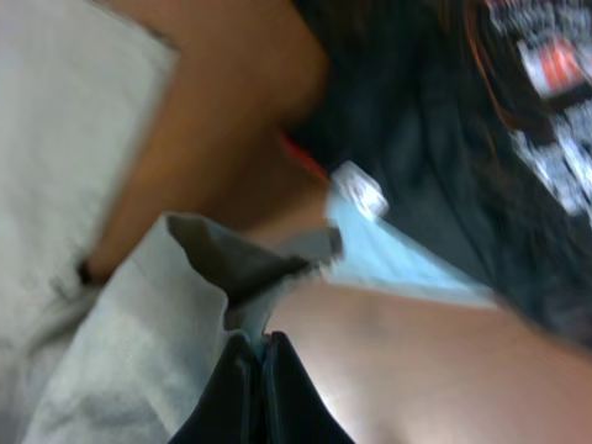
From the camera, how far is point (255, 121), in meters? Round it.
Estimated at 0.34 m.
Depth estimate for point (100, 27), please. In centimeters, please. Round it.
37 cm or so.
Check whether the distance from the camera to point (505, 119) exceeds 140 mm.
yes
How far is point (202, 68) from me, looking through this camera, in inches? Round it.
14 in.
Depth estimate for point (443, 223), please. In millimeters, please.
The depth is 306 mm.
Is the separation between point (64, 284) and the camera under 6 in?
no
